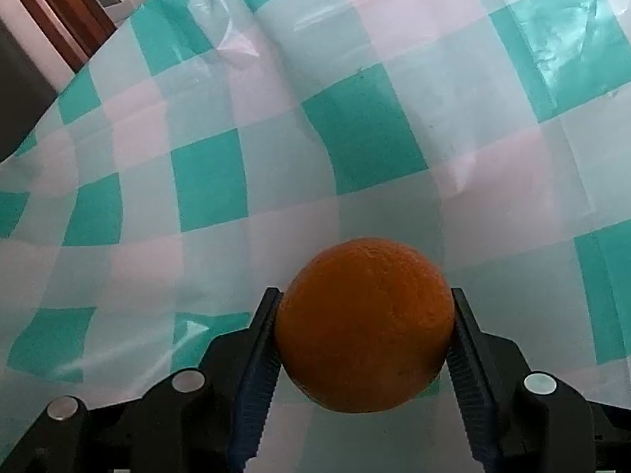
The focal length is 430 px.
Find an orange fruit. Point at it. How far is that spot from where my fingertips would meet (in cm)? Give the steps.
Where the fingertips would meet: pixel (366, 314), depth ≈ 12.9 cm
Orange fruit: pixel (366, 318), depth ≈ 9.3 cm
Ahead = object depth - fingertip depth = 9.3 - 12.9 = -3.6 cm
Right of the fingertips ≈ 0.0 cm
Down from the fingertips ≈ -0.9 cm
Straight-line distance = √(ahead² + right² + down²) = √((-3.6)² + 0.0² + (-0.9)²) = 3.7 cm
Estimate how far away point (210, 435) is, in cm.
6.8
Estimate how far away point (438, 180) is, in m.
0.20
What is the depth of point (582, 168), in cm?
16.4
